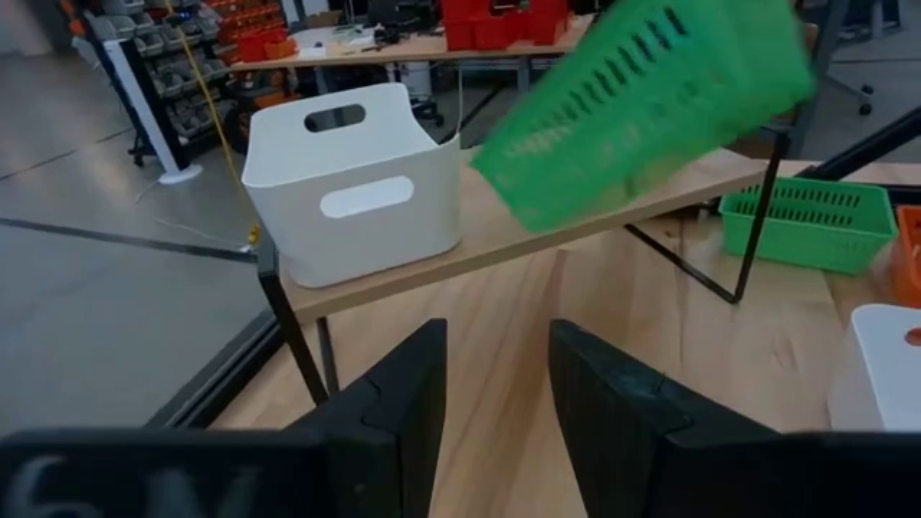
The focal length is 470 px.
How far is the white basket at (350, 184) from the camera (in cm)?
28.2
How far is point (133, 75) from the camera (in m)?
3.187
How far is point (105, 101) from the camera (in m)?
4.330
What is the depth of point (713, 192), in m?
0.371
